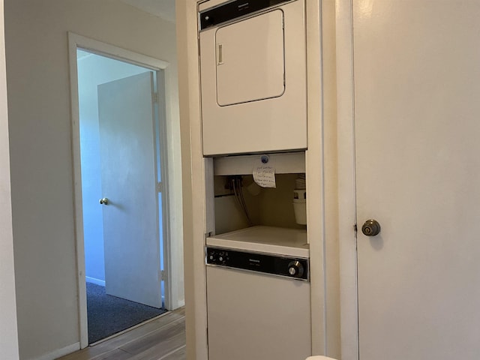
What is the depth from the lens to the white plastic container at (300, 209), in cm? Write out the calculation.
Edge pixels: (299, 189), (300, 224)
Real size parallel to the image plane ≈ 17.3 cm
Size in the image = √((300 - 299)² + (224 - 189)²) = 35 px
Focal length ≈ 350 px
Distance from the camera = focal length × real size / size in the image = 350 × 17.3 / 35 = 173.0 cm
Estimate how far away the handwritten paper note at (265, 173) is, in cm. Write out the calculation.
Edge pixels: (264, 163), (264, 187)
Real size parallel to the image plane ≈ 10.9 cm
Size in the image = 187 - 163 = 24 px
Distance from the camera = focal length × real size / size in the image = 350 × 10.9 / 24 = 159.0 cm
